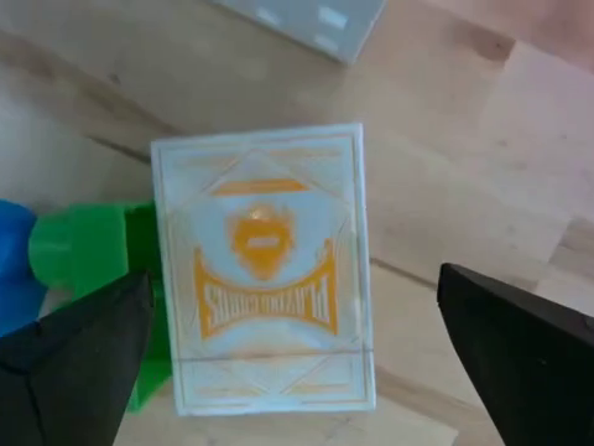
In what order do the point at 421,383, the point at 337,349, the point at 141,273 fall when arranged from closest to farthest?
the point at 141,273 < the point at 337,349 < the point at 421,383

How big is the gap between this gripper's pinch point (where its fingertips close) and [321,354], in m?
0.031

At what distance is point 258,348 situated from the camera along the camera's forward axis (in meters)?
0.128

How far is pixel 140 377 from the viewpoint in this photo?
0.403ft

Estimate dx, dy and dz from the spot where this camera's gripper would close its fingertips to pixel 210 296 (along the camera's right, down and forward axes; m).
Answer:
(-0.030, 0.005, 0.017)

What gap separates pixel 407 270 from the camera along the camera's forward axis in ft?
0.479

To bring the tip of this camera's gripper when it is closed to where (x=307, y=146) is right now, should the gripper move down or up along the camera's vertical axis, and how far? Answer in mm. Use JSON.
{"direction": "up", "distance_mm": 41}

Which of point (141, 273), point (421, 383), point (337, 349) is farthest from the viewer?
point (421, 383)

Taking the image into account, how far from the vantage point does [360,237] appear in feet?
0.411

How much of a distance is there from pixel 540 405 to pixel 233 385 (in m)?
0.086

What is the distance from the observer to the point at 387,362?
0.150 meters

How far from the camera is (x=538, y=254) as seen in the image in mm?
145

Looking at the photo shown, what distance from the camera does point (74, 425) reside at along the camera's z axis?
67mm

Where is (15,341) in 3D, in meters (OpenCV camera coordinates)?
(-0.047, 0.020, 0.063)

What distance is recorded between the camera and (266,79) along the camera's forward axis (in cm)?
13.9

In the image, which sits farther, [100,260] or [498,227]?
[498,227]

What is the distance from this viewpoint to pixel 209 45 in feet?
0.451

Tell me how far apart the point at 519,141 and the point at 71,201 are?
0.524ft

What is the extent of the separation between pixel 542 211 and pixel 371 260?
0.060 m

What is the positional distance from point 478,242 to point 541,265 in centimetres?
2.3

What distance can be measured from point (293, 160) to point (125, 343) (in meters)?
0.069

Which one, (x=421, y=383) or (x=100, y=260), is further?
(x=421, y=383)

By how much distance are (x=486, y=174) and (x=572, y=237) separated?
3.7 cm

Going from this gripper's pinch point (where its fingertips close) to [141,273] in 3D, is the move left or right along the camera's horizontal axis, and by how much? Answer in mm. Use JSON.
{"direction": "left", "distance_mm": 42}

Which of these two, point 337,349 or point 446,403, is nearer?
point 337,349

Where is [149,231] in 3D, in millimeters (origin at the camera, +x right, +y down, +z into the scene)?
(-48, 3, 127)

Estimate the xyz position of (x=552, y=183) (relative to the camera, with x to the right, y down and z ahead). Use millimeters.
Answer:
(87, -13, 143)
